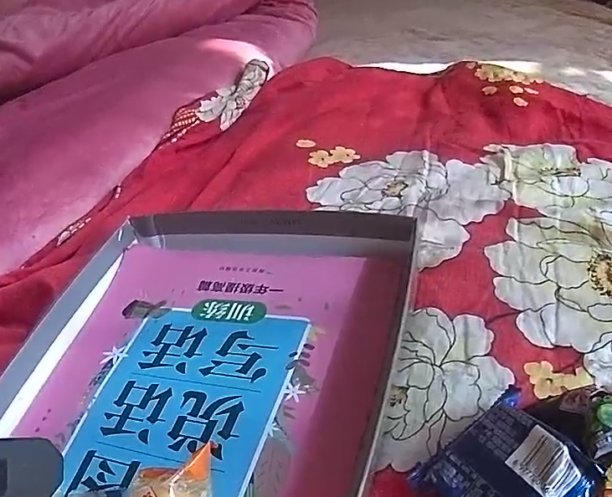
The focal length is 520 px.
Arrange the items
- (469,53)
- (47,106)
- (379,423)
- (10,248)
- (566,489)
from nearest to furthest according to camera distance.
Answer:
(566,489), (379,423), (10,248), (47,106), (469,53)

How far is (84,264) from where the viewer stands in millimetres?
351

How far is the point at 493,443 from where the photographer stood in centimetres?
19.6

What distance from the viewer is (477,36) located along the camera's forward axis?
36.14 inches

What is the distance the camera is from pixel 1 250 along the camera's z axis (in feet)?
1.327

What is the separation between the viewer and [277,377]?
27.1 cm

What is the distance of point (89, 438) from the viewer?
255mm

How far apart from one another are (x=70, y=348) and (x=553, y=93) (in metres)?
0.578

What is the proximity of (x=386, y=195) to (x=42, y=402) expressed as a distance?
29.7cm

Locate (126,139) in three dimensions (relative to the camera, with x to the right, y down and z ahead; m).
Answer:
(-0.191, -0.129, 0.541)

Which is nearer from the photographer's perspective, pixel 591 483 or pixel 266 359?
pixel 591 483

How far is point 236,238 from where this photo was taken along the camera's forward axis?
37.2 centimetres

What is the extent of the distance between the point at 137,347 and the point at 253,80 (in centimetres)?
47.5

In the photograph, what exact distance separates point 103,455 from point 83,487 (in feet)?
0.070

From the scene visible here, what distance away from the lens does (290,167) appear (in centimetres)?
46.7

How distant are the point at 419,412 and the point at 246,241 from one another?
18.0 cm

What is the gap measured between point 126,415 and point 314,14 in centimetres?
89.8

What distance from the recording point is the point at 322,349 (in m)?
0.284

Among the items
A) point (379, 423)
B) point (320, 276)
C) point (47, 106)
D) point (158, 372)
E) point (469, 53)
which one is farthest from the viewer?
point (469, 53)

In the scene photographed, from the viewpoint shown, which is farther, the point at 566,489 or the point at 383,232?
the point at 383,232

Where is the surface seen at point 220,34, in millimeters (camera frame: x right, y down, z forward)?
(-125, -362, 797)

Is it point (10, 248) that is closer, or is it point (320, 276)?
point (320, 276)

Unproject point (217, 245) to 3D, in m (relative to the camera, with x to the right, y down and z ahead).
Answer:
(-0.065, -0.003, 0.377)
